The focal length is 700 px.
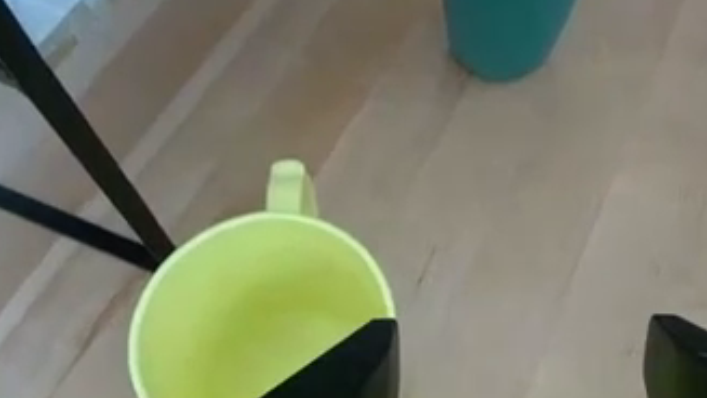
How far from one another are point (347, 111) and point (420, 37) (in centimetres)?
6.6

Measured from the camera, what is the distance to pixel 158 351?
0.241m

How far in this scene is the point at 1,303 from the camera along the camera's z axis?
34.3 cm

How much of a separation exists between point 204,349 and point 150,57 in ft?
0.675

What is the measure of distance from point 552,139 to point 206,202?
18.1 cm

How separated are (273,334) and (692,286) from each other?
19.7 centimetres

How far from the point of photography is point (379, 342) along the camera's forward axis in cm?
9.6

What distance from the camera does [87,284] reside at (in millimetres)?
345

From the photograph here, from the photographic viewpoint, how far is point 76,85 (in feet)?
1.334

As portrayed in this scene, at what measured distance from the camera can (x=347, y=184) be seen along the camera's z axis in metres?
0.361

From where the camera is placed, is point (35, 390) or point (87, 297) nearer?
point (35, 390)

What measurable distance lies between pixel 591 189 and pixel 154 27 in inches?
10.39

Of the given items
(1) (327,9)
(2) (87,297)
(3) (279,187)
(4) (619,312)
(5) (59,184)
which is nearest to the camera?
(3) (279,187)

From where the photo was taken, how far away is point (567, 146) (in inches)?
14.26

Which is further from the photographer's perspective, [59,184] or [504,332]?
[59,184]

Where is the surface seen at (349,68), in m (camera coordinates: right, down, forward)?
(-0.001, -0.073, 0.400)

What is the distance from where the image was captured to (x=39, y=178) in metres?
0.378

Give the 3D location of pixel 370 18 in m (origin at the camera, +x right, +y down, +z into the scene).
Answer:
(0.012, -0.105, 0.418)

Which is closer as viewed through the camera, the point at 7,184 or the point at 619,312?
the point at 619,312

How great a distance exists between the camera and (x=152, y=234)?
315mm

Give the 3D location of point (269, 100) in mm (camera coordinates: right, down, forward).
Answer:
(-44, -53, 392)

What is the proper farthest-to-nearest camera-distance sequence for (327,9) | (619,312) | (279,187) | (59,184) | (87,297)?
1. (327,9)
2. (59,184)
3. (87,297)
4. (619,312)
5. (279,187)

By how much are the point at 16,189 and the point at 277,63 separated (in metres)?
0.148
